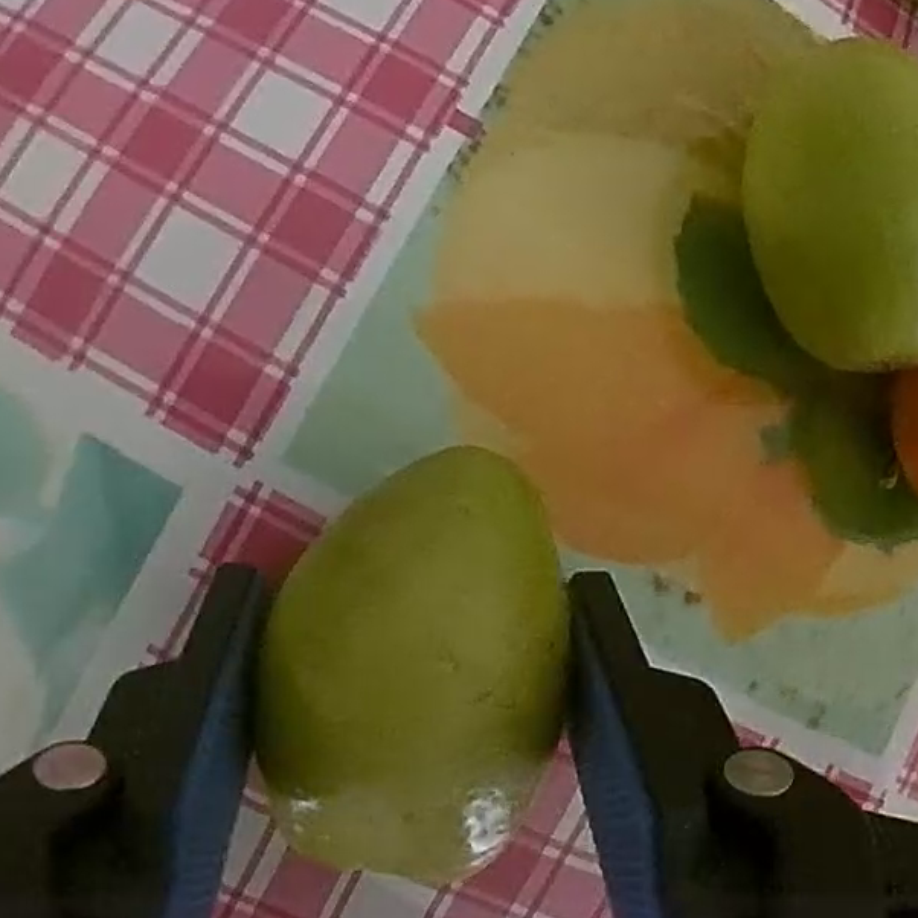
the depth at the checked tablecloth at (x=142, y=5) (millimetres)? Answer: ~139 mm
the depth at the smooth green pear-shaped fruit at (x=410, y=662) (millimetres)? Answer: ~94 mm
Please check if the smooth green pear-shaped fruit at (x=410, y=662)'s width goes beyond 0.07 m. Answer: No
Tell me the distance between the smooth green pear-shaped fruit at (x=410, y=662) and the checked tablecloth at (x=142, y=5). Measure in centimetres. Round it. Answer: ~11 cm
